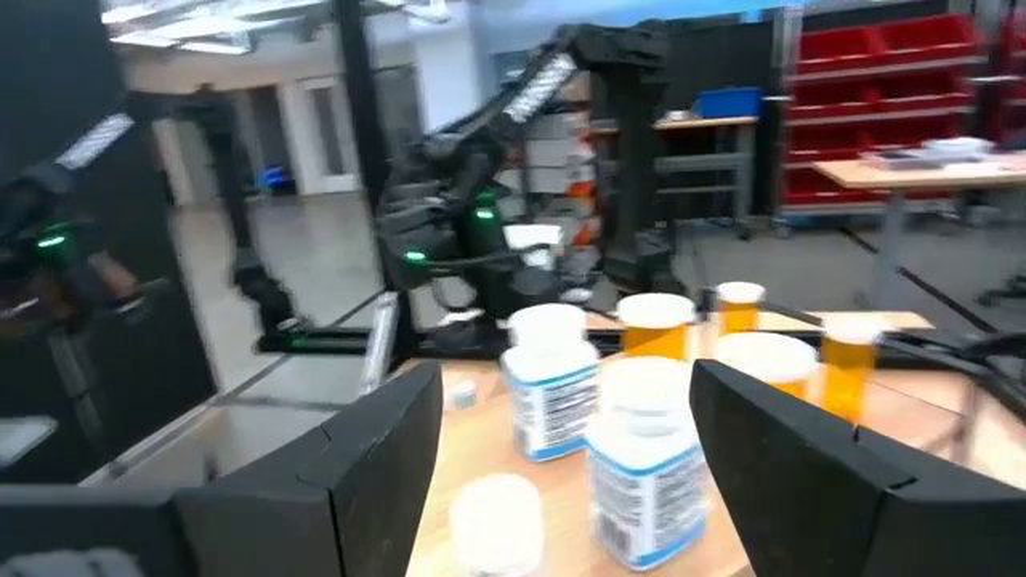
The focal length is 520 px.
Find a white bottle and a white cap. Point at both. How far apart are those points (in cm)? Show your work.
White bottle: at (550, 361), depth ~ 28.1 cm
White cap: at (653, 310), depth ~ 33.1 cm
Difference across the image ~ 7.4 cm
Depth difference = 33.1 - 28.1 = 5.0 cm
Total distance = sqrt(difference across the image**2 + depth difference**2) = sqrt(7.4**2 + 5.0**2) = 8.9 cm
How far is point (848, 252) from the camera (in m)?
3.558
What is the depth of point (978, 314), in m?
2.506
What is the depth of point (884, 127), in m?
3.644
